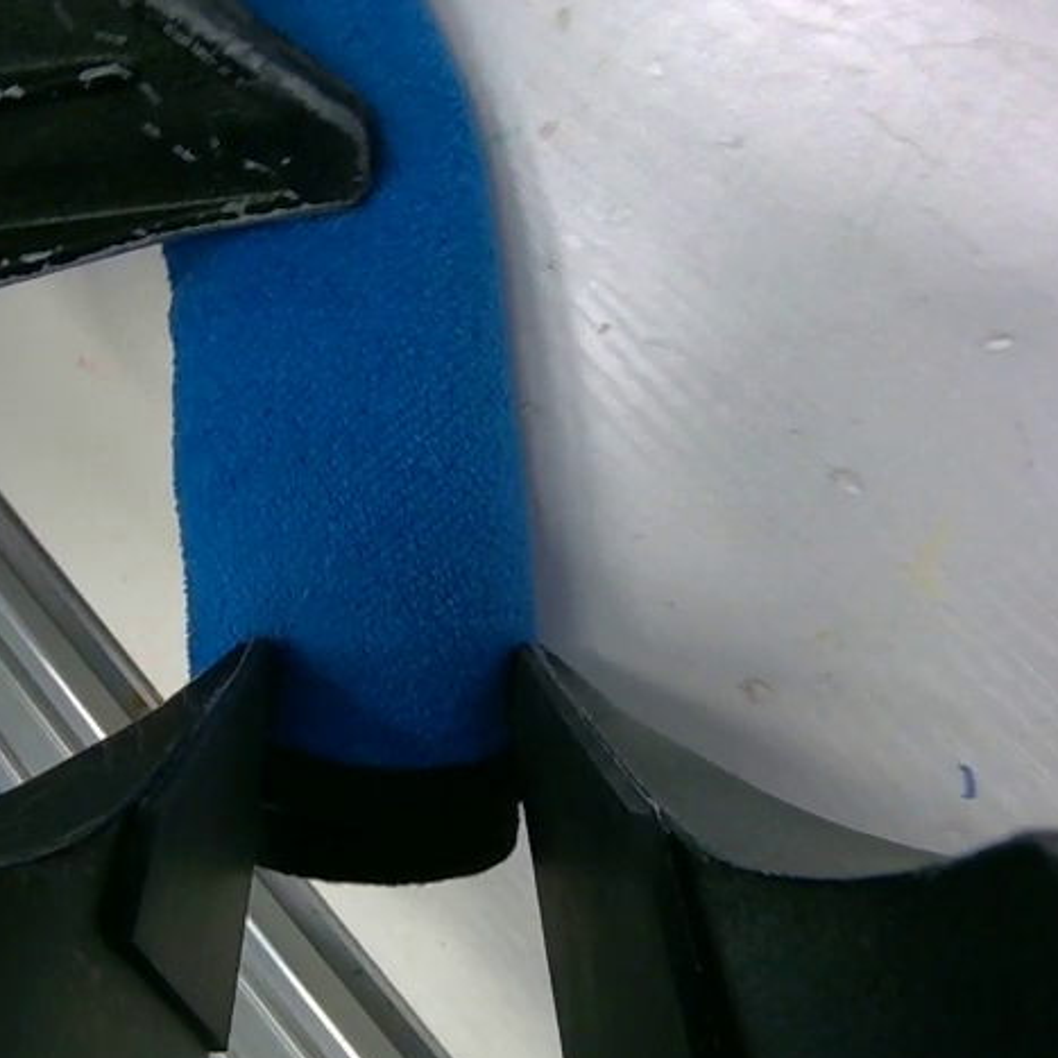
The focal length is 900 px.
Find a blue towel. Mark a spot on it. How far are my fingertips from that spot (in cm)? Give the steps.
Where the fingertips would meet: at (390, 665), depth ≈ 14.9 cm
Blue towel: at (347, 454), depth ≈ 14.1 cm
Ahead = object depth − fingertip depth = 14.1 − 14.9 = -0.8 cm
Right of the fingertips ≈ -0.7 cm
Down from the fingertips ≈ -3.4 cm
Straight-line distance = √(ahead² + right² + down²) = √((-0.8)² + (-0.7)² + (-3.4)²) = 3.6 cm
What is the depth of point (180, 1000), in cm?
8.8
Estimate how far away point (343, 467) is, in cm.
14.1
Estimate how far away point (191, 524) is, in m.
0.15
